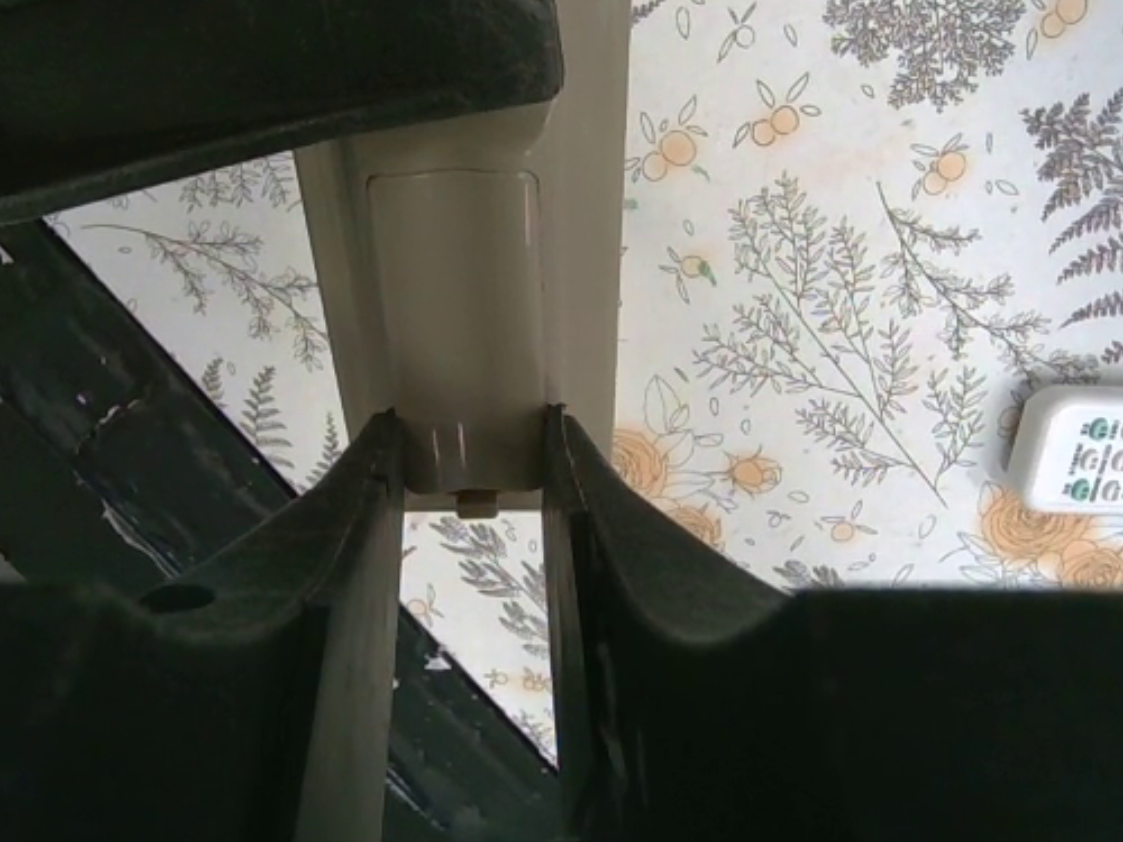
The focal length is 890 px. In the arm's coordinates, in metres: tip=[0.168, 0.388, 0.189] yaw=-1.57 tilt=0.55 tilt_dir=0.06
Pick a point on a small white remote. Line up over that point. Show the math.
Small white remote: pixel (1106, 450)
Spot straight below the gripper: (477, 433)
Error right in the image ≈ 0.219 m
Error up in the image ≈ -0.079 m
Image right, in the arm's axes = (cos(yaw), sin(yaw)) = (cos(-1.57), sin(-1.57)) = (0.001, -1.000)
Image up, in the arm's axes = (-sin(yaw), cos(yaw)) = (1.000, 0.001)
Move = error right · image right + error up · image up = 0.219 · (0.001, -1.000) + (-0.079) · (1.000, 0.001) = (-0.079, -0.219) m
New position = tip + move = (0.168, 0.388) + (-0.079, -0.219) = (0.089, 0.169) m
Length of the move = √((-0.079)² + (-0.219)²) = 0.233 m
Lined up already (within 0.02 m)? 0.233 ≥ 0.02, so no
